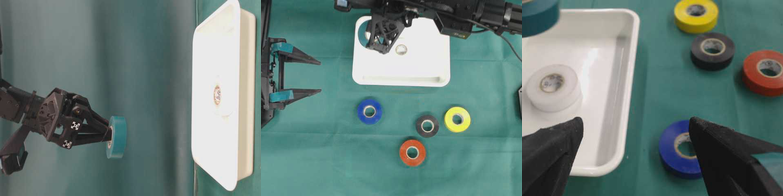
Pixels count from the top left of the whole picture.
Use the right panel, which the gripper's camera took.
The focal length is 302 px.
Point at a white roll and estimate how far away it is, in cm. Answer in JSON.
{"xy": [553, 87], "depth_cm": 45.0}
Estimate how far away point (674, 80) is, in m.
0.459
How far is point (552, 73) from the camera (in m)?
0.457
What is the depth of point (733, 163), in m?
0.109
